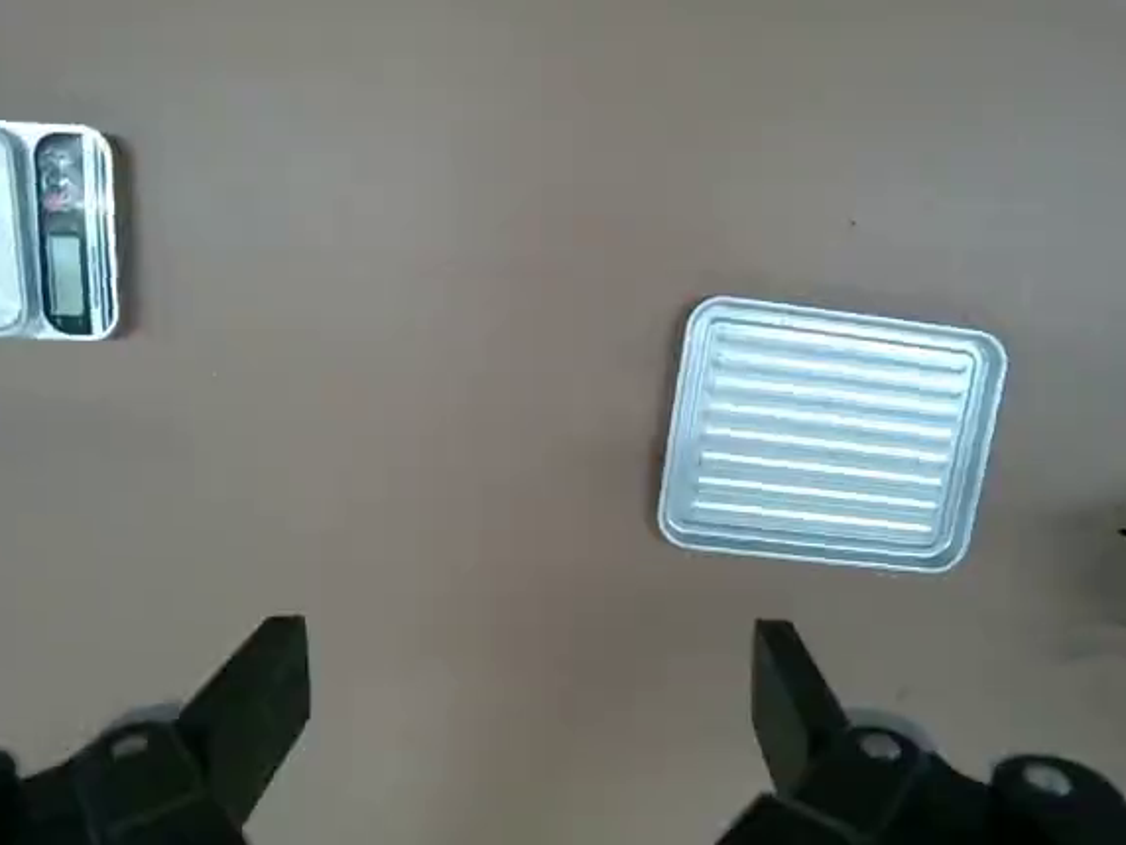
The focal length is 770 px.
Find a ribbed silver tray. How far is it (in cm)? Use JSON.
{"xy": [833, 432], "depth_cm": 60.5}
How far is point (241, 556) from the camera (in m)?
0.594
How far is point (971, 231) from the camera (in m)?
0.590
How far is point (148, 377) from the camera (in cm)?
56.9
